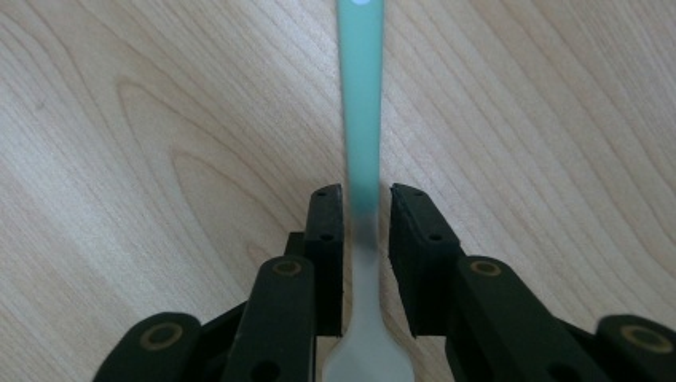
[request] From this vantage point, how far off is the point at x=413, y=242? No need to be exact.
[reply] Maybe 8cm.
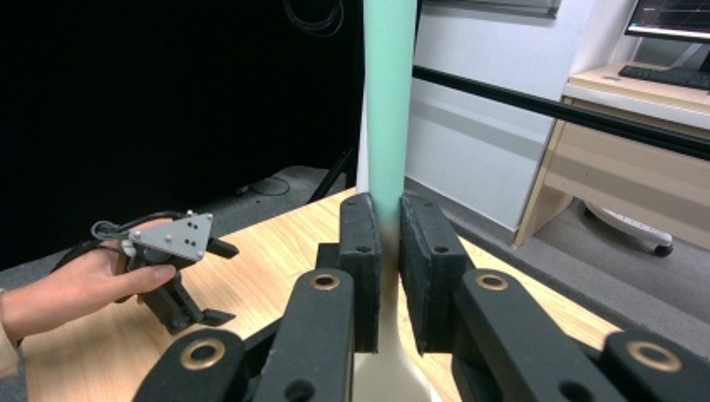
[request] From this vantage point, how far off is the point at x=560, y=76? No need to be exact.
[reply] Maybe 124cm.
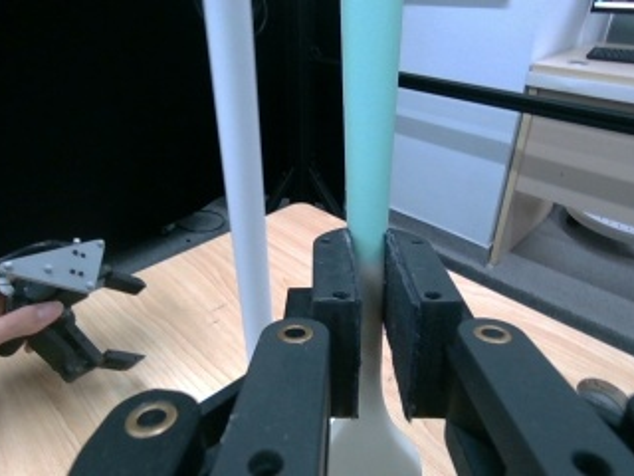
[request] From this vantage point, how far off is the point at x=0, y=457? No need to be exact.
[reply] Maybe 39cm.
